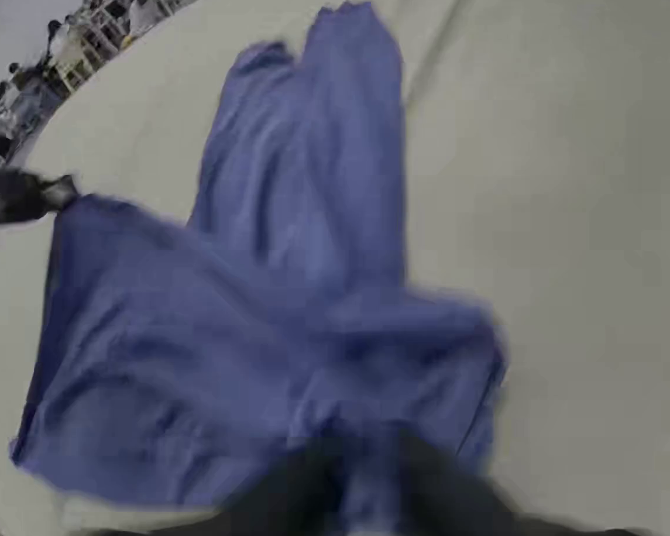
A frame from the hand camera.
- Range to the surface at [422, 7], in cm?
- 35 centimetres
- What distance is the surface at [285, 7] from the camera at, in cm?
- 49 centimetres
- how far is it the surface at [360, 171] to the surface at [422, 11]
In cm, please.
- 29 centimetres
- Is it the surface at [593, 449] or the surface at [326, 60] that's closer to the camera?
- the surface at [593, 449]
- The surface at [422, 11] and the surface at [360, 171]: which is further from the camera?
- the surface at [422, 11]
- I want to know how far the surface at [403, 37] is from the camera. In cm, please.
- 32 centimetres
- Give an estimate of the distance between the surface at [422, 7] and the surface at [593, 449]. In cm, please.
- 50 centimetres
